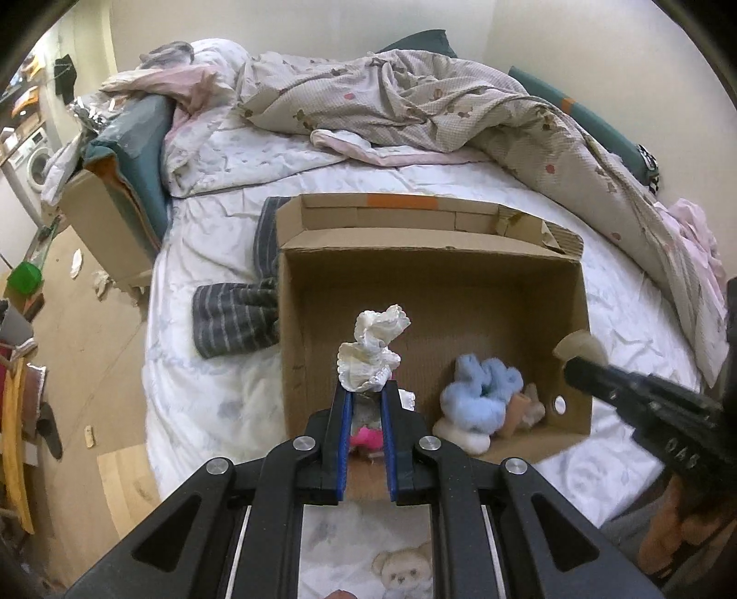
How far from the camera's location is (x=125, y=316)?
0.803m

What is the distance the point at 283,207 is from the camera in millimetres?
222

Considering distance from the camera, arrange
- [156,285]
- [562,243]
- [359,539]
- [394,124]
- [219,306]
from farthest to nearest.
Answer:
[394,124]
[156,285]
[219,306]
[562,243]
[359,539]

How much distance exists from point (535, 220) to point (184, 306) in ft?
1.555

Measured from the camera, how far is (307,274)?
243 millimetres

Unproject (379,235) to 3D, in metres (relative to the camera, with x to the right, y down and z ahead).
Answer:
(0.012, -0.071, 0.251)

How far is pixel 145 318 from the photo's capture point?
0.808 meters

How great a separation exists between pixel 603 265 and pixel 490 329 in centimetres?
41.6

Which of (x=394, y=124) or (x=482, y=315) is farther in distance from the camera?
(x=394, y=124)

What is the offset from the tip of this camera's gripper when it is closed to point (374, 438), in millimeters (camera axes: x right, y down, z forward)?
(8, 77, 108)

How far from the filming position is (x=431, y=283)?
11.82 inches

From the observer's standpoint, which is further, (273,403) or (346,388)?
(273,403)

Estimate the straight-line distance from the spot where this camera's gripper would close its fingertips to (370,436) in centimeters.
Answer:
13.1

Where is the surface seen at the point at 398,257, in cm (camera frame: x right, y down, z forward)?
(2.6, -4.4, 21.7)

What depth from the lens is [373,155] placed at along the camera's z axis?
555mm

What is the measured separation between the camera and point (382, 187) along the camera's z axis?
53.2 centimetres

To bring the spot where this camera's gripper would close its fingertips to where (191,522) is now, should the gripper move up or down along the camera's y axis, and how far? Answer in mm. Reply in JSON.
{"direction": "down", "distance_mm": 20}

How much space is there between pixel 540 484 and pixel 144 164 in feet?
1.878

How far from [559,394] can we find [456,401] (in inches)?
5.28

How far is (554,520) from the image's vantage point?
0.043 meters

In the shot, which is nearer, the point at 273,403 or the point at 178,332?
the point at 273,403

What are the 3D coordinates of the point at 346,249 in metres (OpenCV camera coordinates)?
(-0.013, -0.046, 0.199)

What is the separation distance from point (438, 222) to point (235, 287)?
0.287 meters

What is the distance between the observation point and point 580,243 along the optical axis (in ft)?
0.753

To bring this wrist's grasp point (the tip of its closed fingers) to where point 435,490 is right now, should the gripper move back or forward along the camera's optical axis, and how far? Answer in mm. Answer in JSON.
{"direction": "back", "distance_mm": 66}

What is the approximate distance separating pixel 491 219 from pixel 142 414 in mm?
1046

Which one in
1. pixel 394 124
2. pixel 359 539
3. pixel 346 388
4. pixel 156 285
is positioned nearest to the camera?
pixel 346 388
